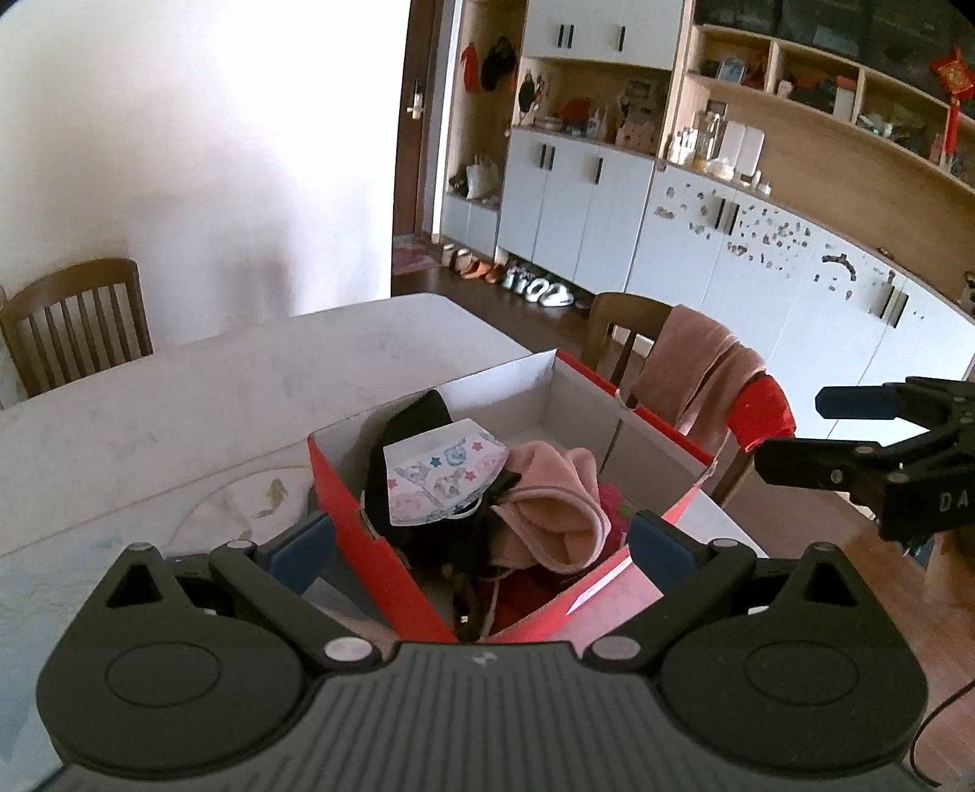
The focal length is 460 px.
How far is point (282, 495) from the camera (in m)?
0.42
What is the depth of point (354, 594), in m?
0.35
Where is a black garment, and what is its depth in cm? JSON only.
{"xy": [414, 420], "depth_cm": 38.1}
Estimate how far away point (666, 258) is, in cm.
194.9
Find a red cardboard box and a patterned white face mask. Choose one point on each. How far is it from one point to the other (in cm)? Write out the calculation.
Red cardboard box: pixel (365, 537), depth ≈ 29.4 cm
Patterned white face mask: pixel (444, 476), depth ≈ 35.5 cm
Difference in the image plane ≈ 6.0 cm
Depth difference = 35.5 − 29.4 = 6.1 cm
Straight-line distance = √(difference in the image plane² + depth difference²) = √(6.0² + 6.1²) = 8.6 cm
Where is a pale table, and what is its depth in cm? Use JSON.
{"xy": [182, 396], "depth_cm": 50.8}
